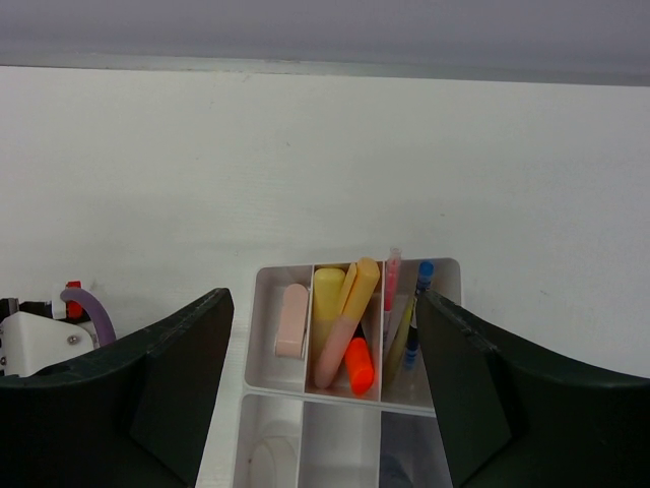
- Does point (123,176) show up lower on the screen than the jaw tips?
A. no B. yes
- A
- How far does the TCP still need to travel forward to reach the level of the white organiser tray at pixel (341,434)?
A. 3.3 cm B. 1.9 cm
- B
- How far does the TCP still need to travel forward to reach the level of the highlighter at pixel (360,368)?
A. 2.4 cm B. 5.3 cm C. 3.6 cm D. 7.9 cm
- C
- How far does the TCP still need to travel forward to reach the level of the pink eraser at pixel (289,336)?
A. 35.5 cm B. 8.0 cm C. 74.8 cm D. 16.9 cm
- B
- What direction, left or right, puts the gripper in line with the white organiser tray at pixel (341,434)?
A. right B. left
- A
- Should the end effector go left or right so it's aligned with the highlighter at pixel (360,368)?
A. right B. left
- A
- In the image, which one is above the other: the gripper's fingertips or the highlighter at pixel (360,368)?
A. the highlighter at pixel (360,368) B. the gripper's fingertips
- B
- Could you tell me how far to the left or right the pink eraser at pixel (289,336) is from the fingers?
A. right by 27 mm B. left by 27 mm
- B
